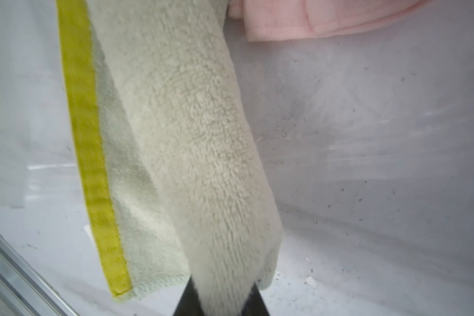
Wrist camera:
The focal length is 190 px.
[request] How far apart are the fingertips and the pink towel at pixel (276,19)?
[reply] 5.5 inches
